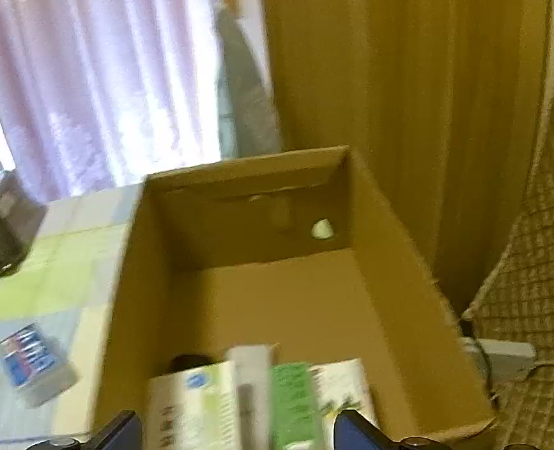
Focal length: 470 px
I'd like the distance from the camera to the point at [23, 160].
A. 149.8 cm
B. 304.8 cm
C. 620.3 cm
A. 149.8 cm
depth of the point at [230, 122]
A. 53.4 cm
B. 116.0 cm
A. 53.4 cm
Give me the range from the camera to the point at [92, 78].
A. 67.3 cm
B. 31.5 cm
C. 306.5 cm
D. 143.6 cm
D. 143.6 cm
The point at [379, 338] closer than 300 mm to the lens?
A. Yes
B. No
B. No
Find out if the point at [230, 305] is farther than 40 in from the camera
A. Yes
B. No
B. No
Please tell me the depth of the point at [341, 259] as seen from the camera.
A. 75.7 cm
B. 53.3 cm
B. 53.3 cm
